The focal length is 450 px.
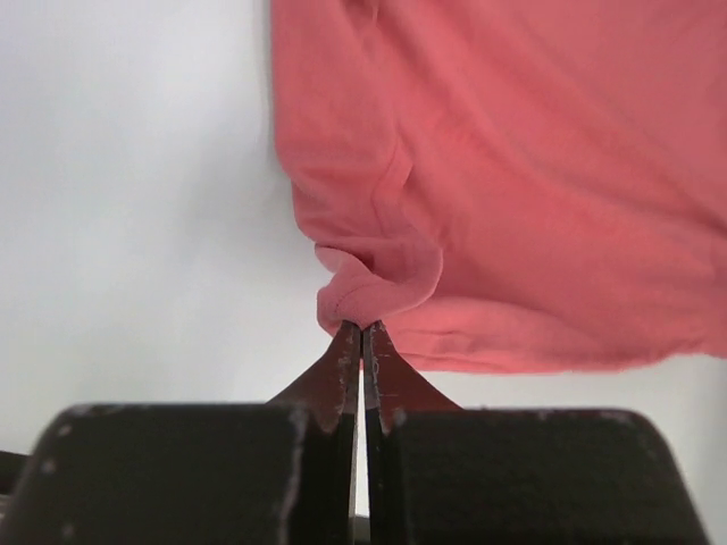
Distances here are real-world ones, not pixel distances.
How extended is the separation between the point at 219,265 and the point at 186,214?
0.134ft

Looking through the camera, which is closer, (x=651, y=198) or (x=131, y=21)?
(x=131, y=21)

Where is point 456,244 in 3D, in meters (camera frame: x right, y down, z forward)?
(0.067, -0.018, 0.320)

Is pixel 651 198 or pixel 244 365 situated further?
pixel 651 198

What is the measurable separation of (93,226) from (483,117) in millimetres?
280

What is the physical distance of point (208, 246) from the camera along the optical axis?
307mm

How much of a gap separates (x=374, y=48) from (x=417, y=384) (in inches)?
11.15

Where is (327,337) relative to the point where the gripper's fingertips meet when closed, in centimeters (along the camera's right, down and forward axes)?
(-2.4, 3.3, 17.7)

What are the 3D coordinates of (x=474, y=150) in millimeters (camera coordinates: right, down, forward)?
(82, -87, 327)

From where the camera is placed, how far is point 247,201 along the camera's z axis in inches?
12.28

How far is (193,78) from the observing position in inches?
11.93

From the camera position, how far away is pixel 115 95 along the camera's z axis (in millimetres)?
293

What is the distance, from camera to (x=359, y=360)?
0.11 metres

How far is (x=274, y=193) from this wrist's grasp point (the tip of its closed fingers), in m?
0.19

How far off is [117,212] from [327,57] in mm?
175

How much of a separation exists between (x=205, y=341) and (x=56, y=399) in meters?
0.10

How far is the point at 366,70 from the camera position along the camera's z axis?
0.30 metres

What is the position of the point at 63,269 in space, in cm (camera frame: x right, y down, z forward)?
(-19.6, 0.1, 28.9)

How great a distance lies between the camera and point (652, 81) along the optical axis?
0.37m

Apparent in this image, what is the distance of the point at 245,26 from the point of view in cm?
30.9

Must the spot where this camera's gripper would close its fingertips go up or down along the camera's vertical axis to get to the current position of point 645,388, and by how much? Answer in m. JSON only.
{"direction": "down", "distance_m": 0.091}

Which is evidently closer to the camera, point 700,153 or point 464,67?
point 464,67

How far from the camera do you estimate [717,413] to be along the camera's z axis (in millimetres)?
414

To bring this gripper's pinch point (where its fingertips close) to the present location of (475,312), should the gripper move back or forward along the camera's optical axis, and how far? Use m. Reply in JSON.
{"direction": "forward", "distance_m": 0.164}

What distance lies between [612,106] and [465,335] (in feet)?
0.73
